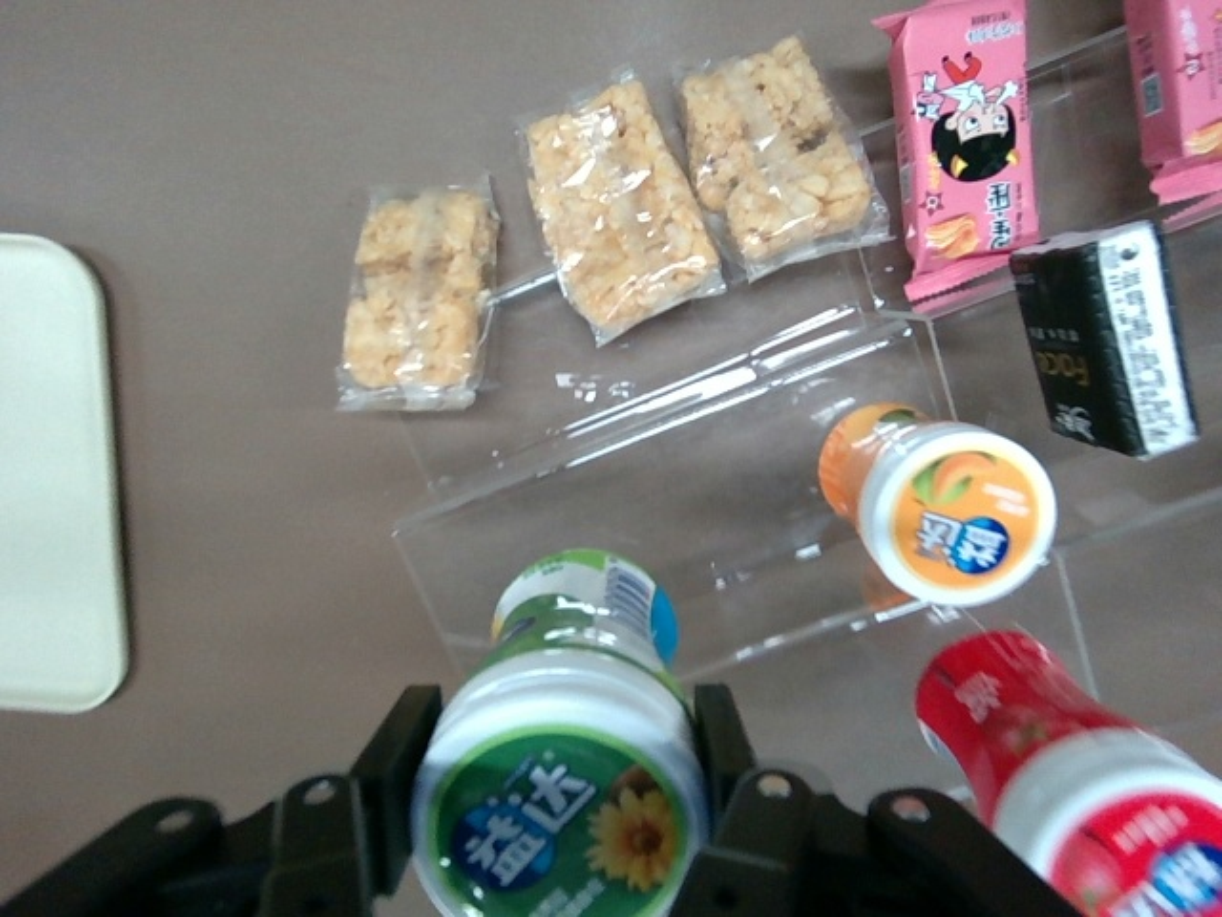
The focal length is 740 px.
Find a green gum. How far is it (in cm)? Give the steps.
Pixel: (558, 799)
Edges: (432, 733), (692, 733)
Apparent span = 692 − 432 = 260 px
True span ≈ 4.6 cm
Depth = focal length × true span / apparent span = 740 × 4.6 / 260 = 13.1 cm
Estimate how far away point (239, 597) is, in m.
0.417
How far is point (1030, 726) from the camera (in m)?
0.195
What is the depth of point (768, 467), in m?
0.388
